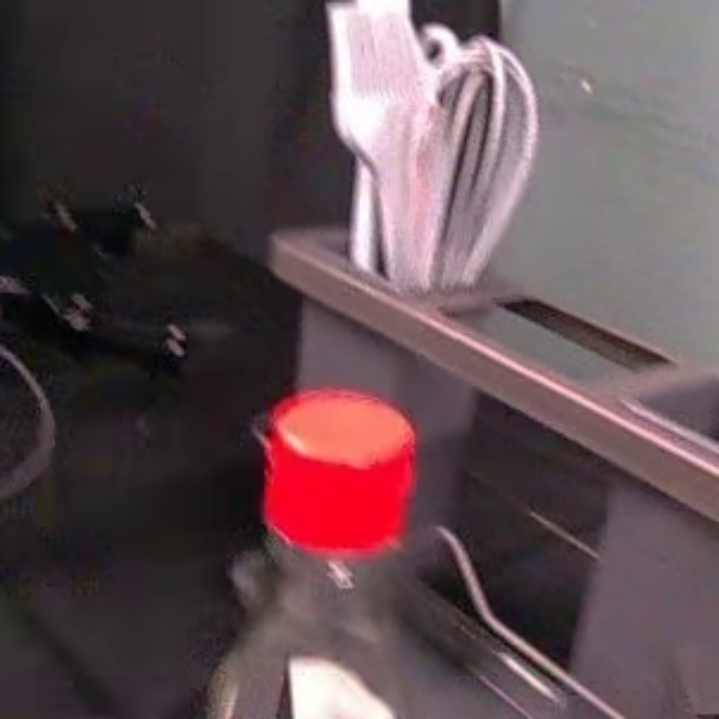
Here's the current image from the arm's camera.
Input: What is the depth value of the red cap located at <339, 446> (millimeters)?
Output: It's about 184 millimeters away.
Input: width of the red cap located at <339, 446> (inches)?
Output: That'd be about 1.1 inches.
